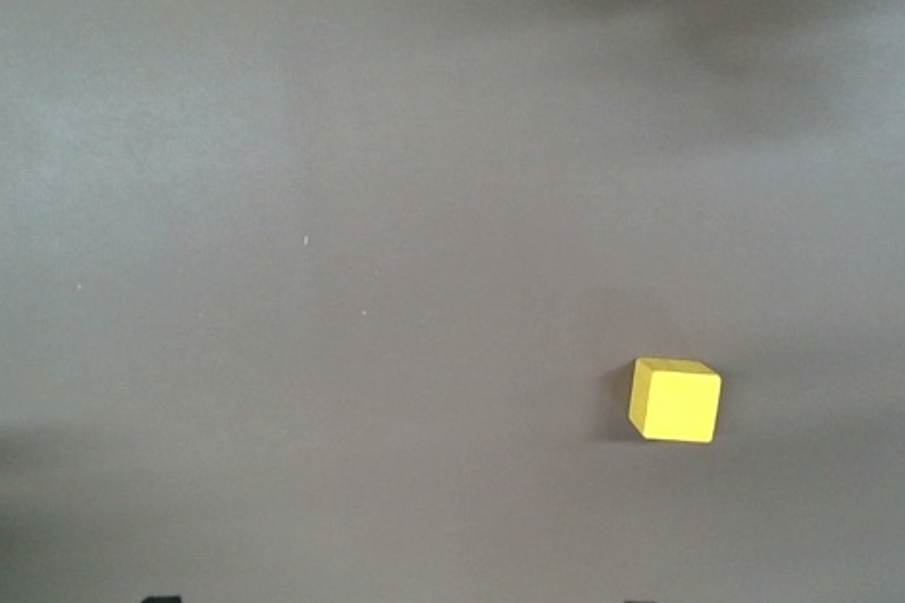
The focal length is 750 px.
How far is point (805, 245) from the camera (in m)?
0.544
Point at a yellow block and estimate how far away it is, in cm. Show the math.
Position in the image: (674, 395)
Edges: (633, 395), (717, 404)
Size in the image = sqrt((717 - 633)^2 + (404 - 395)^2) = 84 px
True size ≈ 5.8 cm
Depth = focal length * true size / size in the image = 750 * 5.8 / 84 = 51.8 cm
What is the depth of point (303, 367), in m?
0.564
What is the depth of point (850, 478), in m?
0.578
